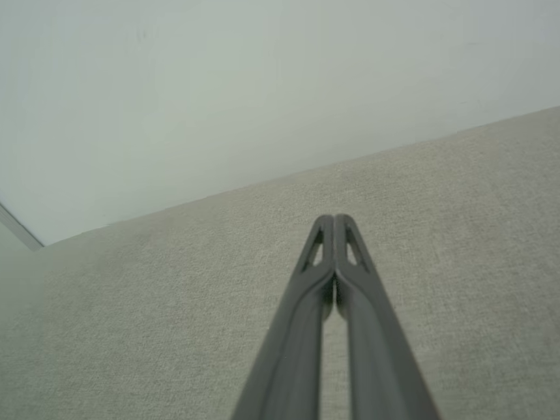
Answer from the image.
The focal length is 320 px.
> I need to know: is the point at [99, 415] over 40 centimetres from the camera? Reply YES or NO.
NO
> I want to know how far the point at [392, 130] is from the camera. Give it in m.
Approximately 0.589 metres
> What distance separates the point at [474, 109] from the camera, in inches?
Approximately 20.9 inches
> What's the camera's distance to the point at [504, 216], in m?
Approximately 0.232 metres
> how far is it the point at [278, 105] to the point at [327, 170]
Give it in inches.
Approximately 9.4 inches
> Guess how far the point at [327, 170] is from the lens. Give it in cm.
Approximately 44.0 centimetres
